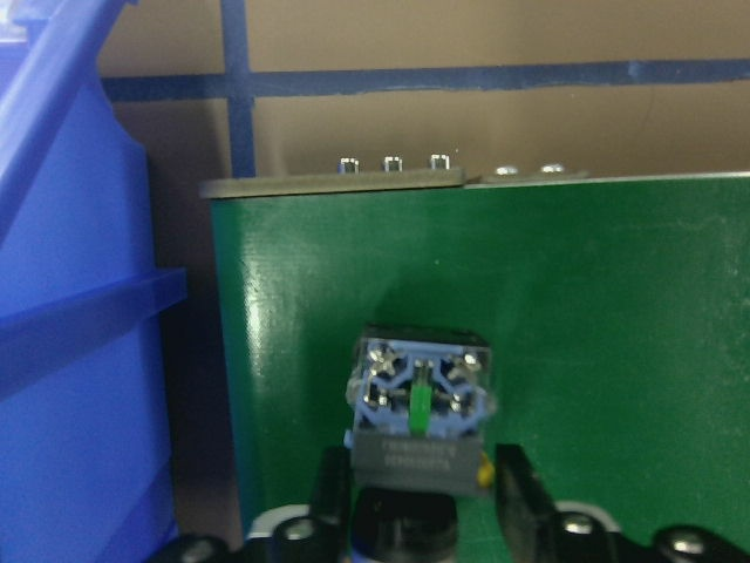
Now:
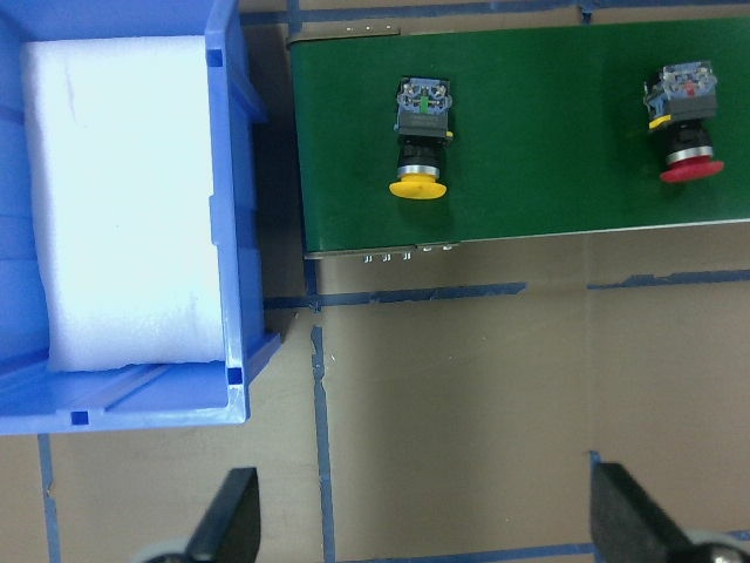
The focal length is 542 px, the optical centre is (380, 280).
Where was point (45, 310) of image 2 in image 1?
out of view
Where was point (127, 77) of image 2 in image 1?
out of view
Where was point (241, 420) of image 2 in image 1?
out of view
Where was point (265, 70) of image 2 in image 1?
[183, 191]
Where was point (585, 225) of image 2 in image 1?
out of view
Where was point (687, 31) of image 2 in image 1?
out of view
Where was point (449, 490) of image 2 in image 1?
out of view
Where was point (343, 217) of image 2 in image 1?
out of view
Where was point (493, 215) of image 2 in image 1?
out of view
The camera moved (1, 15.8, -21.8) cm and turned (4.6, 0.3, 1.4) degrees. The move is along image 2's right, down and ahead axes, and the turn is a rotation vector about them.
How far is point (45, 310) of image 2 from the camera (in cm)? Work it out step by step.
In image 1: out of view, so can't triangulate
Depth ≈ 43.3 cm
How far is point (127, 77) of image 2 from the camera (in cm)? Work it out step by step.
In image 1: out of view, so can't triangulate
Depth ≈ 41.9 cm
